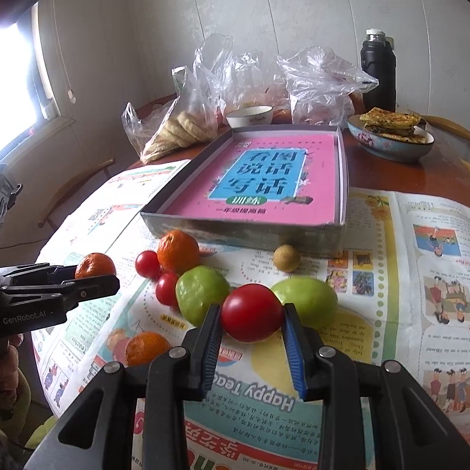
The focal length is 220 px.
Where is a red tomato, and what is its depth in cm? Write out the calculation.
Location: (252, 312)
Endpoints: (228, 333), (274, 293)
Size in the image = √((274 − 228)² + (333 − 293)²) = 61 px
Physical size ≈ 3.1 cm
Distance from the camera = focal length × physical size / size in the image = 220 × 3.1 / 61 = 11.2 cm
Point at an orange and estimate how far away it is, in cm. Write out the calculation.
Location: (178, 250)
Endpoints: (159, 261), (196, 241)
Size in the image = √((196 − 159)² + (261 − 241)²) = 42 px
Physical size ≈ 4.0 cm
Distance from the camera = focal length × physical size / size in the image = 220 × 4.0 / 42 = 21.0 cm
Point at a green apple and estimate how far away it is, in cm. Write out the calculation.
Location: (202, 286)
Endpoints: (180, 310), (219, 272)
Size in the image = √((219 − 180)² + (310 − 272)²) = 54 px
Physical size ≈ 4.1 cm
Distance from the camera = focal length × physical size / size in the image = 220 × 4.1 / 54 = 16.7 cm
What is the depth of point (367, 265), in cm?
18.3
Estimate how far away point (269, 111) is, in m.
0.434
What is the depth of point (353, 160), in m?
0.325
